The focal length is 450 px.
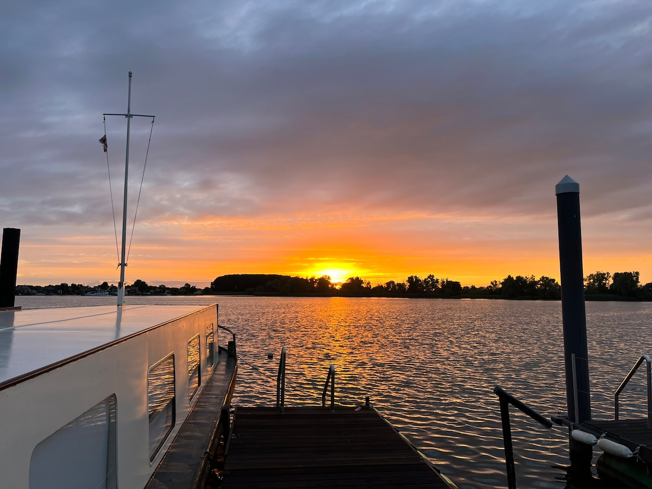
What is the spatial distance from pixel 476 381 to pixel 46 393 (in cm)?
1944

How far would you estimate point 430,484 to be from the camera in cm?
641

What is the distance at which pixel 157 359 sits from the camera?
696 cm

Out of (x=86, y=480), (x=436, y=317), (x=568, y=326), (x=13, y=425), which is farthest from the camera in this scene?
(x=436, y=317)

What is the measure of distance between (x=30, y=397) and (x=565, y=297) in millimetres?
9895

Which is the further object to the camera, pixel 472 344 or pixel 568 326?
pixel 472 344

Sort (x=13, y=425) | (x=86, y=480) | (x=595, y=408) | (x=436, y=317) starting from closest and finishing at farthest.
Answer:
(x=13, y=425)
(x=86, y=480)
(x=595, y=408)
(x=436, y=317)

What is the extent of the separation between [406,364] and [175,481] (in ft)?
64.4

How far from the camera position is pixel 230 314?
74.5m

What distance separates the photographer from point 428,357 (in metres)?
27.0

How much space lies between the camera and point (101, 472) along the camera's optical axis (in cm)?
449

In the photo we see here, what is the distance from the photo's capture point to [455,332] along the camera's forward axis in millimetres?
44938

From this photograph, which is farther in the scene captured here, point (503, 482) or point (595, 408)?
point (595, 408)

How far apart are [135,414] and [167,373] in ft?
7.65

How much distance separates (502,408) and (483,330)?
144 feet

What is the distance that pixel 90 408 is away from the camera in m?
4.26

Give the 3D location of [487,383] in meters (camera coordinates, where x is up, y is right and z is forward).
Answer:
(-6.08, 7.08, 19.62)

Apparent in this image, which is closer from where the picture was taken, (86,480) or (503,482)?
(86,480)

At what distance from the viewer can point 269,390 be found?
58.9ft

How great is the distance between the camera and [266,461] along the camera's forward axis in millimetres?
7145

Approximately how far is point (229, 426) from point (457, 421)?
7.85 meters

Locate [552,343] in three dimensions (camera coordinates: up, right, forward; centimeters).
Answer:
(-777, 1788, 3531)

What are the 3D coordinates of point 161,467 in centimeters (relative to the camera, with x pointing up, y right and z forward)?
(-338, -249, 679)
